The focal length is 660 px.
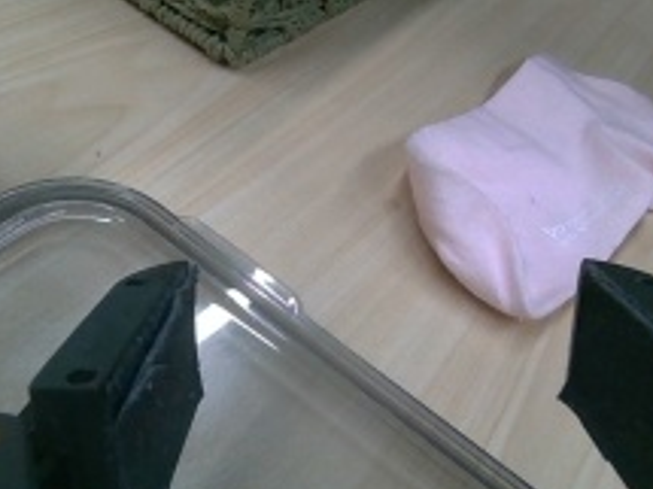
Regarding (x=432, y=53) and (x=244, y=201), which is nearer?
(x=244, y=201)

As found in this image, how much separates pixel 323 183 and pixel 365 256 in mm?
31

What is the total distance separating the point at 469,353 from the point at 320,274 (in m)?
0.049

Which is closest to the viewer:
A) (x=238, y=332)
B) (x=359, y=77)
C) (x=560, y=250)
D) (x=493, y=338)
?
(x=238, y=332)

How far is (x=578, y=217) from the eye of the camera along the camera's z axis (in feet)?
0.797

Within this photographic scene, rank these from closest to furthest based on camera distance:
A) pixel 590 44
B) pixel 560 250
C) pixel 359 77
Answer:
pixel 560 250, pixel 359 77, pixel 590 44

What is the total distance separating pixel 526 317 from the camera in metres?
0.199

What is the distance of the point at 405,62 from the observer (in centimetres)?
28.0

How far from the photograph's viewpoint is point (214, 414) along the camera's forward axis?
0.155 metres

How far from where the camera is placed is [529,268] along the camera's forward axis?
0.701 feet

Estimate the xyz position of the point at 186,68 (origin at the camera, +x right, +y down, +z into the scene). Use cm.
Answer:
(-5.0, -6.3, 23.7)

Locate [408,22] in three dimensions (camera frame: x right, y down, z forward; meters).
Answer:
(0.037, -0.100, 0.302)

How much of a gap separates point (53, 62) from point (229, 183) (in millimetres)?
74

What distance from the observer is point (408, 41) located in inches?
11.48

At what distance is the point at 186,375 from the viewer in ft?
0.302

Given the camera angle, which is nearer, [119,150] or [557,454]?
[557,454]

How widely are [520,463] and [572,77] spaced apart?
19.6 cm

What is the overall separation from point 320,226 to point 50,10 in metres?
0.127

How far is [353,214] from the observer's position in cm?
21.4

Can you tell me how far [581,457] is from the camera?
179 millimetres

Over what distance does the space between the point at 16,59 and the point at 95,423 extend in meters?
0.185

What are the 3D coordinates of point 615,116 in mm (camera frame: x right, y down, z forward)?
(126, -56, 289)

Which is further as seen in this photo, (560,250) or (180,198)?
(560,250)
